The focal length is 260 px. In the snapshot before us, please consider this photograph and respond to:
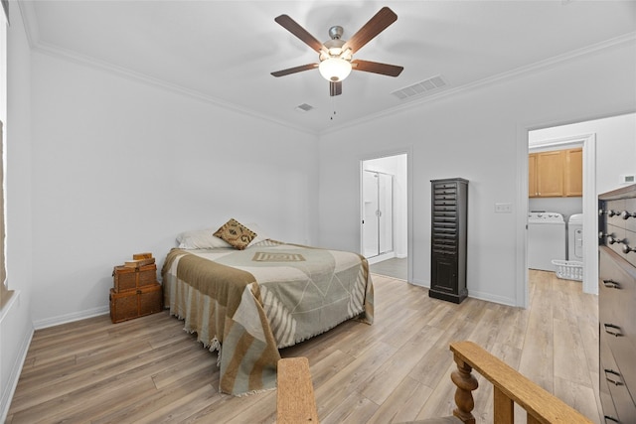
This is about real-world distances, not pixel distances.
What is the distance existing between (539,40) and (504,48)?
26 centimetres

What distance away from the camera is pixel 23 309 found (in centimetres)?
200

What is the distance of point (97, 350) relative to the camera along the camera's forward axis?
6.72 ft

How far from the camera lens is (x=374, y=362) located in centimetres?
188

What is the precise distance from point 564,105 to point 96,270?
205 inches

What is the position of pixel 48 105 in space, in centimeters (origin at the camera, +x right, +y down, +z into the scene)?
(-261, -103, 247)

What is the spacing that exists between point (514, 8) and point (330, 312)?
2890 millimetres

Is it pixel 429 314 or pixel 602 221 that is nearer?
pixel 602 221

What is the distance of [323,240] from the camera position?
5102 millimetres

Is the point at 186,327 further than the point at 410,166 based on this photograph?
No

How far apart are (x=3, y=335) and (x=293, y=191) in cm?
369

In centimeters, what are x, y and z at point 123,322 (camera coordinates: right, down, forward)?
(-193, 110, 254)

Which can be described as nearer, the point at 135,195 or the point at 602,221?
the point at 602,221

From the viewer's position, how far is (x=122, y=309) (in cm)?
255

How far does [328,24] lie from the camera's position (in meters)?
2.17

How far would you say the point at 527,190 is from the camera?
2.91 m

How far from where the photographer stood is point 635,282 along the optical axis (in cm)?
83

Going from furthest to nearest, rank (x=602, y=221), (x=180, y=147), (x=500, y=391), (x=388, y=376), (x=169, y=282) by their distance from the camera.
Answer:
(x=180, y=147) > (x=169, y=282) > (x=388, y=376) > (x=602, y=221) > (x=500, y=391)

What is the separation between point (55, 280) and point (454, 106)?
4.94 meters

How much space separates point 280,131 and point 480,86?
9.84 feet

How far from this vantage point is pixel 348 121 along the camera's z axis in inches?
179

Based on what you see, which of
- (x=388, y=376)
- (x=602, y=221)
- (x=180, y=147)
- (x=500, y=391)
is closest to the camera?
(x=500, y=391)

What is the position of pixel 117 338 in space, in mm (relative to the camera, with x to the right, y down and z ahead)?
(-1757, 1107, 2240)
